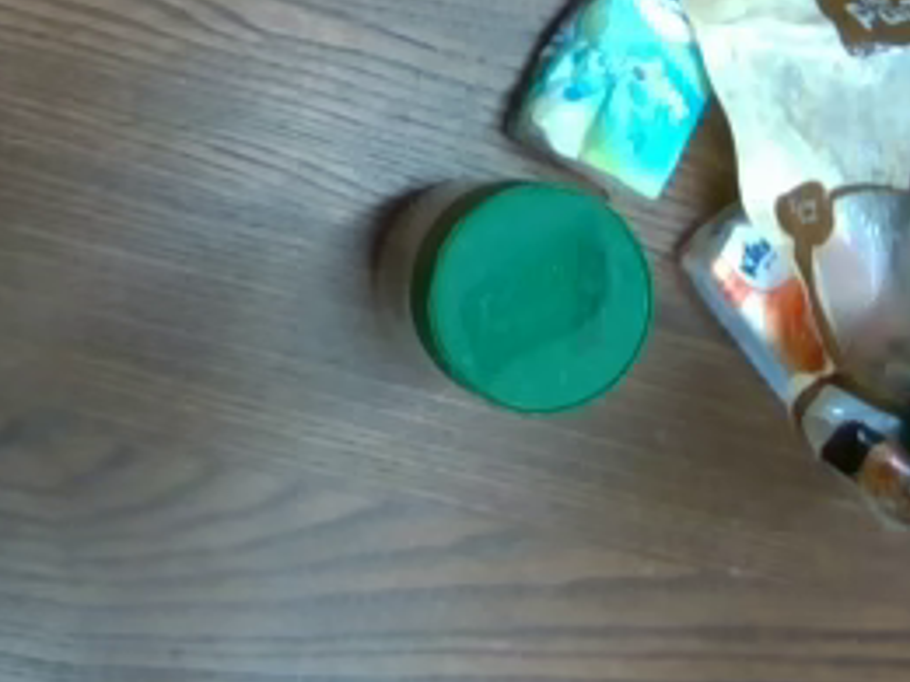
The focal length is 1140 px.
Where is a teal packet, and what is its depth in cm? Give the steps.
Location: (621, 85)
Edge pixels: (558, 30), (705, 104)
Span in pixels = √((705 − 558)² + (104 − 30)²) = 165 px
Real span ≈ 5.4 cm
Distance = focal length × real span / span in pixels = 1140 × 5.4 / 165 = 37.3 cm
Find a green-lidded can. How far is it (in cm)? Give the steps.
Location: (519, 285)
Edge pixels: (518, 183), (518, 410)
Span in pixels = 410 − 183 = 227 px
Real span ≈ 6.3 cm
Distance = focal length × real span / span in pixels = 1140 × 6.3 / 227 = 31.6 cm
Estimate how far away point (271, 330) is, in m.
0.393
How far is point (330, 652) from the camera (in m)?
0.398
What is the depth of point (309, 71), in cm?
39.2
